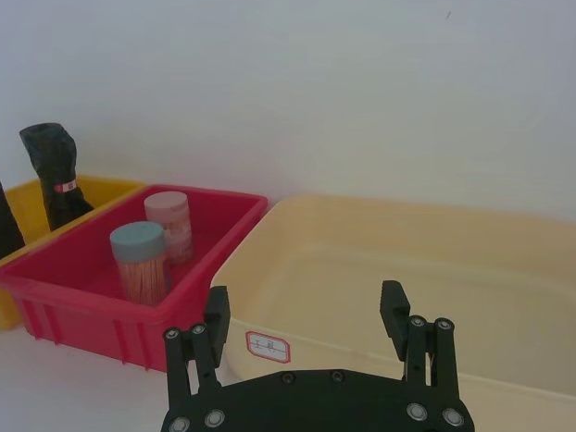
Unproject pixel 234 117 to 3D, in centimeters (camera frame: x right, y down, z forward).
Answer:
(-6.6, -12.2, 45.1)

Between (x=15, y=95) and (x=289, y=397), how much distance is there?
2.059 feet

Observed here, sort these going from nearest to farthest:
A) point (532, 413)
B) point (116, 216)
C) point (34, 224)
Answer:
point (532, 413) < point (116, 216) < point (34, 224)

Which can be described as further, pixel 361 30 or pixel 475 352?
pixel 361 30

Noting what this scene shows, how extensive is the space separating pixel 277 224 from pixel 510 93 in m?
0.277

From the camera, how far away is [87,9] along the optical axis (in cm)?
44.5

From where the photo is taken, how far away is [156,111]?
478 millimetres

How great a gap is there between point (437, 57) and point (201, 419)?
0.384 meters

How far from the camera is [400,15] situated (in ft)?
1.170

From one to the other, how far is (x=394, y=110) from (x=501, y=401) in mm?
295

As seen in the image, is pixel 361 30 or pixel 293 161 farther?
pixel 293 161

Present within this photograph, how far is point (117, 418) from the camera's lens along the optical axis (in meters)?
0.273

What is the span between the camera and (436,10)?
34.7cm

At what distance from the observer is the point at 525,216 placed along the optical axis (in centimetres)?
39.6

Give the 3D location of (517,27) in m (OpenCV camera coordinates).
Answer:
(0.215, -0.177, 0.336)

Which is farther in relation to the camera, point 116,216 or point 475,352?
point 116,216

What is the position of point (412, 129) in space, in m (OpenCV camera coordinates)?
(0.138, -0.096, 0.400)

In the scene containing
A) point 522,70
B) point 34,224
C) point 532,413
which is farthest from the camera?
point 34,224

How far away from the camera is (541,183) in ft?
1.273

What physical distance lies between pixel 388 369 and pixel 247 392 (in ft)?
0.397

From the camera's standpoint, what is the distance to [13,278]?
310 millimetres

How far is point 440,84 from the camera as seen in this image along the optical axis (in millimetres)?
374

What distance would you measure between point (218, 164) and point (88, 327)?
25.4 cm
